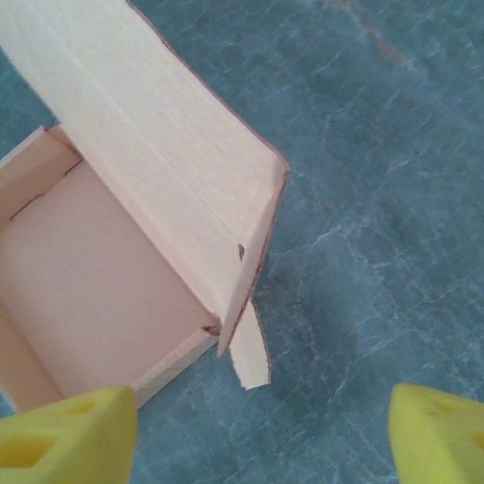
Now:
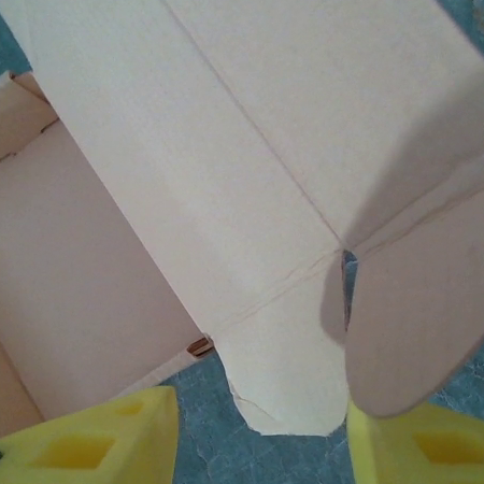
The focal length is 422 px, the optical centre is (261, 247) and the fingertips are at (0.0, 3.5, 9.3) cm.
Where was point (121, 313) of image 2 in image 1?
[136, 310]
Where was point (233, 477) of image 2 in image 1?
[253, 437]
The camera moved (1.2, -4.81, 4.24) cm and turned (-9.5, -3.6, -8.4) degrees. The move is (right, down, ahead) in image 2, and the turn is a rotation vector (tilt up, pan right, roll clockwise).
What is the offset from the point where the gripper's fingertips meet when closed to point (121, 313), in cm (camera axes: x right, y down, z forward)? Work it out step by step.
Match in image 1: (136, 310)
Lens distortion: small
Corrected for the turn = (136, 310) rotated by (9.5, 3.6, 8.4) degrees = (163, 223)
Parallax in y = 223 - 313 = -90 px
Pixels from centre = 223 - 247 = -24 px
Depth = (focal length × move down - pixels from centre × move ahead) / parallax = (422 × (-4.81) - (-24) × 4.24) / (-90) = (-2029.82 - (-101.76)) / (-90) = -1928.06 / (-90) = 21.4 cm
Right of the camera = (x - centre x) × depth / focal length = (121 - 261) × 21.4 / 422 = -7.1 cm
Down from the camera = (y - centre y) × depth / focal length = (313 - 247) × 21.4 / 422 = 3.3 cm
Offset = (right, down, depth) - fingertips = (-7.1, 3.3, 21.4) - (0.0, 3.5, 9.3) = (-7.1, -0.2, 12.1) cm
Between the fingers? no
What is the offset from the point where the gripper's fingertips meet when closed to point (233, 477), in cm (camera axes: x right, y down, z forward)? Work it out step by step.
Match in image 1: (253, 437)
Lens distortion: small
Corrected for the turn = (253, 437) rotated by (9.5, 3.6, 8.4) degrees = (258, 357)
Parallax in y = 357 - 477 = -120 px
Pixels from centre = 357 - 247 = 110 px
Depth = (focal length × move down - pixels from centre × move ahead) / parallax = (422 × (-4.81) - 110 × 4.24) / (-120) = (-2029.82 - 466.4) / (-120) = -2496.22 / (-120) = 20.8 cm
Right of the camera = (x - centre x) × depth / focal length = (233 - 261) × 20.8 / 422 = -1.4 cm
Down from the camera = (y - centre y) × depth / focal length = (477 - 247) × 20.8 / 422 = 11.3 cm
Offset = (right, down, depth) - fingertips = (-1.4, 11.3, 20.8) - (0.0, 3.5, 9.3) = (-1.4, 7.8, 11.5) cm
Between the fingers? no
